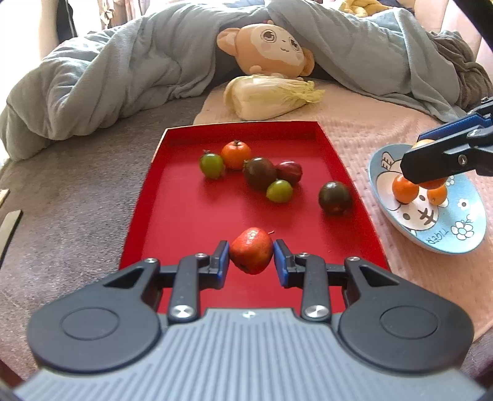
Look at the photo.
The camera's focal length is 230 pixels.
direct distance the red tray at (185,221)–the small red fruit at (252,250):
5.3 inches.
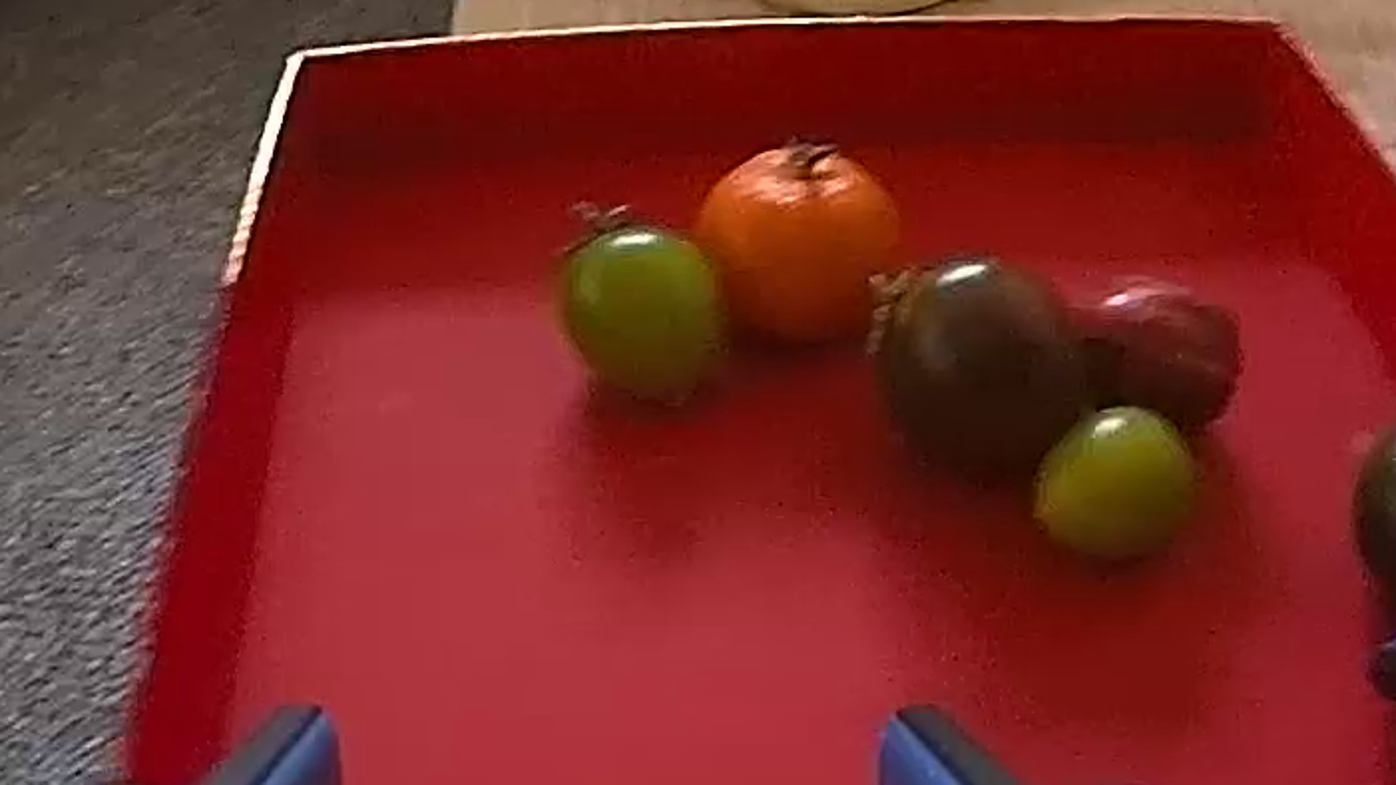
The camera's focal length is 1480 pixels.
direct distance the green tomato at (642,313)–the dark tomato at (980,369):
2.5 inches.
